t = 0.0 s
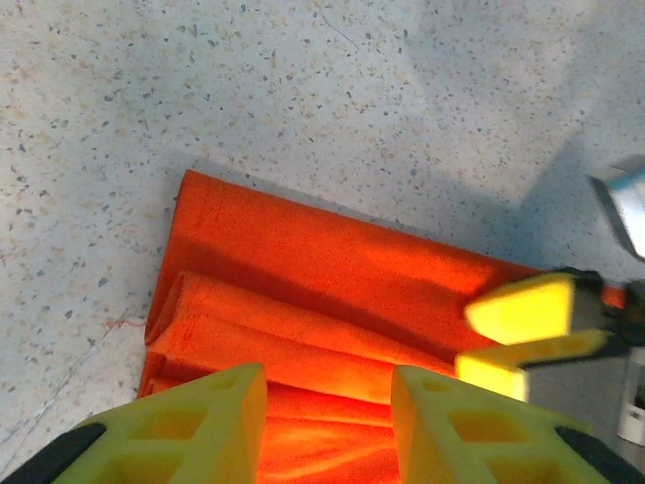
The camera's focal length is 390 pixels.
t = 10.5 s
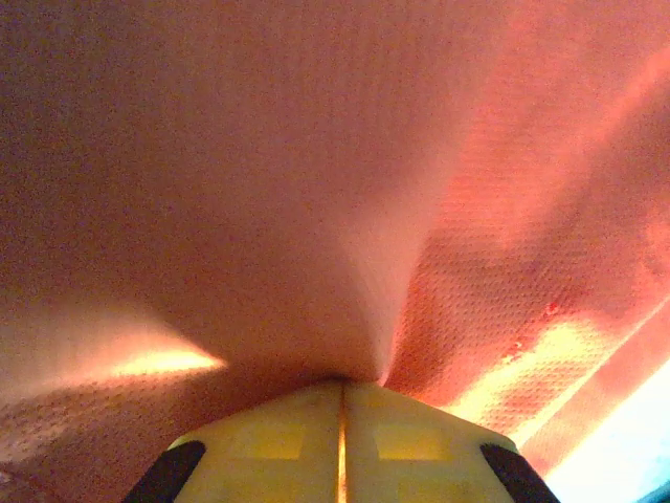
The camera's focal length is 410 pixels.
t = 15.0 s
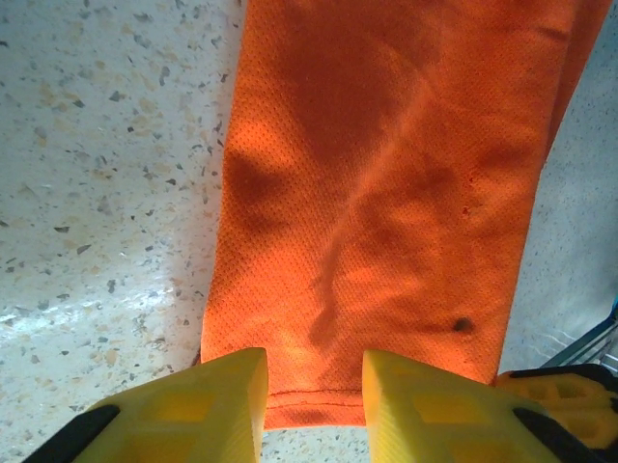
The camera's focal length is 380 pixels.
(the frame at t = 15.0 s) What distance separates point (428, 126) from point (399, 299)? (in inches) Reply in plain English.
Approximately 3.0 inches.
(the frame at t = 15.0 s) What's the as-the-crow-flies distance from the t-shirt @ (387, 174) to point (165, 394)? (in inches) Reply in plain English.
Close to 4.5 inches.
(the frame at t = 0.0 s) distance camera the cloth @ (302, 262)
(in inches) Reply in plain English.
Looks like 8.1 inches.
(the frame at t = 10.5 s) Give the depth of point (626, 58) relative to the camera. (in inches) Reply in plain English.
Depth: 3.8 inches.
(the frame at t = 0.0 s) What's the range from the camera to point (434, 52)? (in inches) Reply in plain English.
Approximately 9.7 inches.
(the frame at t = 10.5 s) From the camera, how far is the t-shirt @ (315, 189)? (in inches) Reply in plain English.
Somewhere near 3.1 inches.
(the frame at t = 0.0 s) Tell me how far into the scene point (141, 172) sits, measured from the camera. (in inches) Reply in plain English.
7.1 inches or so.
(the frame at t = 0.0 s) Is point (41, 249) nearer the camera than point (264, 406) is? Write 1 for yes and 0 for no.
0
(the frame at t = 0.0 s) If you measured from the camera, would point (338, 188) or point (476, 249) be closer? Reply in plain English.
Point (338, 188) is the nearer one.
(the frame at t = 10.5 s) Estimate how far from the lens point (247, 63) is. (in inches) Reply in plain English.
Roughly 2.6 inches from the viewpoint.
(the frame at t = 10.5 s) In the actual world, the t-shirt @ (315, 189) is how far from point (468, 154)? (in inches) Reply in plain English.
That's roughly 1.5 inches.
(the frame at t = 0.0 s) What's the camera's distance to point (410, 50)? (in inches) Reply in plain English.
Around 9.4 inches.
